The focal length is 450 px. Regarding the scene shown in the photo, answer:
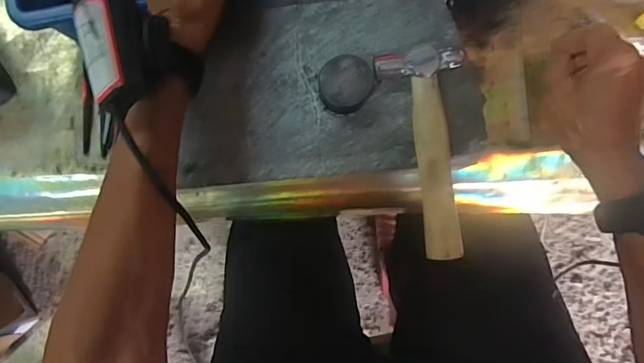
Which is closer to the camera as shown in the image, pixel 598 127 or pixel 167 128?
pixel 167 128

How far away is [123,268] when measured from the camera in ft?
0.773

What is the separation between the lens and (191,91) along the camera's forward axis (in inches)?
11.25

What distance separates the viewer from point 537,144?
40.6 cm

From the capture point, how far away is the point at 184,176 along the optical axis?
1.101ft

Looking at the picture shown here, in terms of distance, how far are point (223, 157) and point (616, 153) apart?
27.5 centimetres

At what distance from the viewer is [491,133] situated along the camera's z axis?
40.6 cm

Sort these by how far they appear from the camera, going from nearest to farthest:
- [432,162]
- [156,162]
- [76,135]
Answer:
[156,162]
[432,162]
[76,135]

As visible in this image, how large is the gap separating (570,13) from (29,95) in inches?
19.23

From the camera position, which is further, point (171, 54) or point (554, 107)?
point (554, 107)

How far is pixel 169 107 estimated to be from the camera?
26.6 cm

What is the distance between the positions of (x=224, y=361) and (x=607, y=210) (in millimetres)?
346

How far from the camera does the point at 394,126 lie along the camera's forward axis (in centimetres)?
34.5

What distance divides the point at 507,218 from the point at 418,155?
18.4cm

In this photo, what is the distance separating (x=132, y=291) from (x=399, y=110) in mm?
227

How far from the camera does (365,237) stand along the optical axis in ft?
3.034

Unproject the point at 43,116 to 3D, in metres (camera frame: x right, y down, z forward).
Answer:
(-0.263, -0.061, 0.392)

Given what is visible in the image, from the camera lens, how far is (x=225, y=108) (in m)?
0.349

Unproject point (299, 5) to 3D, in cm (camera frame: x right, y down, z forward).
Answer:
(-1.9, -13.4, 34.9)

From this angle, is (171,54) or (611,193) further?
(611,193)

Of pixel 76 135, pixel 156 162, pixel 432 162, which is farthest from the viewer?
pixel 76 135

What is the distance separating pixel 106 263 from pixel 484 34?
352mm

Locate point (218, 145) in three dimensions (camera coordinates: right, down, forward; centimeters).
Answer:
(-8.3, -2.8, 34.6)
